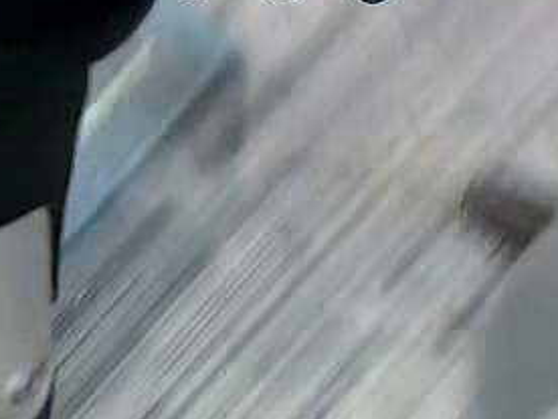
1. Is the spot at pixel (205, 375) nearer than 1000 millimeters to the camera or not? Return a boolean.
true
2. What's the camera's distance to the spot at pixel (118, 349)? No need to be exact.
655 millimeters
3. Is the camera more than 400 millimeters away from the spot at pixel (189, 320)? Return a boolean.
true
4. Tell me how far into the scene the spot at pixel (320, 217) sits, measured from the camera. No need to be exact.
599 millimeters
